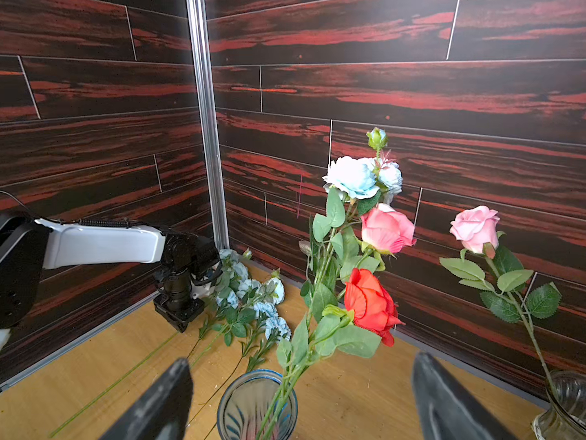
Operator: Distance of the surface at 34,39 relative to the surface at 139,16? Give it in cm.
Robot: 23.8 cm.
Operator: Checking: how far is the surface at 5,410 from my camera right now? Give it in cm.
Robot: 57.2 cm.
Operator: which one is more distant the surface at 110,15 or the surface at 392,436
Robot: The surface at 110,15.
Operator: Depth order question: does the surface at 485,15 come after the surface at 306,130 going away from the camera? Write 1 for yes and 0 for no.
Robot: 0
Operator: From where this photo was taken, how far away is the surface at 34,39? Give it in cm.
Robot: 55.7 cm.
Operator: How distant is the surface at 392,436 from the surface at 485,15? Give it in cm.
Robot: 70.5 cm.
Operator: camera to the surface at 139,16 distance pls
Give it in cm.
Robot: 69.4 cm.
